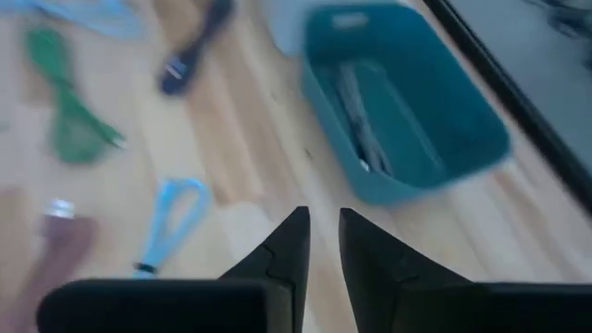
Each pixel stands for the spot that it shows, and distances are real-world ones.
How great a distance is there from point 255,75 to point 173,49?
10.3cm

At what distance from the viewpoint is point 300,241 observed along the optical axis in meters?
0.077

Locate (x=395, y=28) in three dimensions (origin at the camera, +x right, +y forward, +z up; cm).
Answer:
(10.8, 33.1, 15.4)

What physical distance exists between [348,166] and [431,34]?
0.166m

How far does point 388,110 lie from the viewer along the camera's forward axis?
358 millimetres

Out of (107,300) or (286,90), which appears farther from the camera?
(286,90)

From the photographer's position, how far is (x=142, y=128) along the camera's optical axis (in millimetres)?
300

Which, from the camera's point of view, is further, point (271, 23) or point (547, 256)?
point (271, 23)

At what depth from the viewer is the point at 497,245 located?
304 mm

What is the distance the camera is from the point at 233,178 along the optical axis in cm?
29.1

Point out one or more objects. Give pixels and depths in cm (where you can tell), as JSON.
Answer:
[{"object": "grey cable", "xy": [360, 120]}, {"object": "teal bin", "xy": [406, 129], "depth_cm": 34.8}]

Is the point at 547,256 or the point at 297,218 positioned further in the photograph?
the point at 547,256

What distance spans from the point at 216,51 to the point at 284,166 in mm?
176

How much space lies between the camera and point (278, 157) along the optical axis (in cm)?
31.0

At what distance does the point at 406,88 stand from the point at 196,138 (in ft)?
0.799

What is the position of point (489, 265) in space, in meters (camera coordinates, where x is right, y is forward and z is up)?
(0.188, 0.292, -0.096)

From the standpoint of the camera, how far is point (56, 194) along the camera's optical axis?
256mm

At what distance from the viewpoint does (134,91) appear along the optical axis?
318 mm
